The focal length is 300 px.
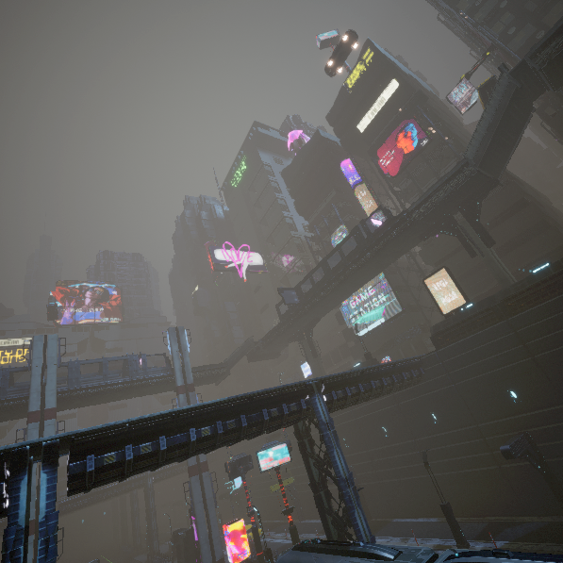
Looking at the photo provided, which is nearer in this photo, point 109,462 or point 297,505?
point 109,462

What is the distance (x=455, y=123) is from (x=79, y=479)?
55.9 meters

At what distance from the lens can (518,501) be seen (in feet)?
67.7

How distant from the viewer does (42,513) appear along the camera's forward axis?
34.0 ft

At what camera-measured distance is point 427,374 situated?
85.1 feet

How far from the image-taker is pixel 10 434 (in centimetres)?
7581

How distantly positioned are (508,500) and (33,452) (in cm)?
2910

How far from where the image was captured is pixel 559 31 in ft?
66.0

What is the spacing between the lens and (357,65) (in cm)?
4732

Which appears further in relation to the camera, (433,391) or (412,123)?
(412,123)

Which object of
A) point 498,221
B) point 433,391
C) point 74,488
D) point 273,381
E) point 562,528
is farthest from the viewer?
point 273,381

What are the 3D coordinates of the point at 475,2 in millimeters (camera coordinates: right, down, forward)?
(21127, -30275, 32874)

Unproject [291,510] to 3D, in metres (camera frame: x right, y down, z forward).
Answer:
(0.80, 17.00, 22.12)

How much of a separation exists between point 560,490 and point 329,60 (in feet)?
139

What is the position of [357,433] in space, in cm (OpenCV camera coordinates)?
(826, 1635, 3211)

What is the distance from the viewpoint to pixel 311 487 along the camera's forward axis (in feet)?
59.8

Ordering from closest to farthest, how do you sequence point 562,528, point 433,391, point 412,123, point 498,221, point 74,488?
point 74,488 → point 562,528 → point 433,391 → point 498,221 → point 412,123

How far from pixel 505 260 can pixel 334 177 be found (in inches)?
1202

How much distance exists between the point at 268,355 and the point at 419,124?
4048 cm

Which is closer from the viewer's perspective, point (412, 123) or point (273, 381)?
point (412, 123)

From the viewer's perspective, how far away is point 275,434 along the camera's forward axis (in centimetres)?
4183

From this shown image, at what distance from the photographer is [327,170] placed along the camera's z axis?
2051 inches

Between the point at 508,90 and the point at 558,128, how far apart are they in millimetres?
13348
